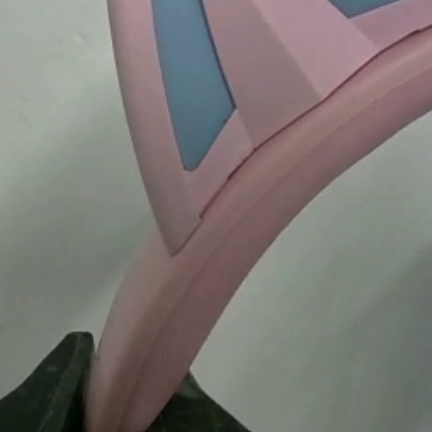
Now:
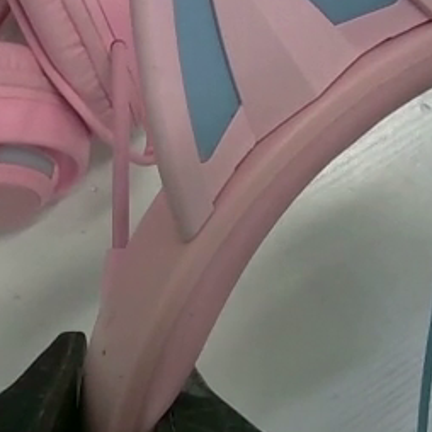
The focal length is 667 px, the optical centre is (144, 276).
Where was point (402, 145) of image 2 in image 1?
hidden
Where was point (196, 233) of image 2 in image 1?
moved
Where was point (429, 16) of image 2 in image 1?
moved
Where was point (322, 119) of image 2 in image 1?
moved
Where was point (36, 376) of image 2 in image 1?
on the gripper
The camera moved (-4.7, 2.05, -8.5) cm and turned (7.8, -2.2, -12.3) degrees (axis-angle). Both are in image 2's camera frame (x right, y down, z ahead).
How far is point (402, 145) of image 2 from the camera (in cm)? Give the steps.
Match in image 1: hidden, so can't triangulate
Depth by eye ~ 31.8 cm
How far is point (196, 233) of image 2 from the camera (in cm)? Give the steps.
Match in image 1: it moved, so can't triangulate
Depth by eye ~ 8.7 cm
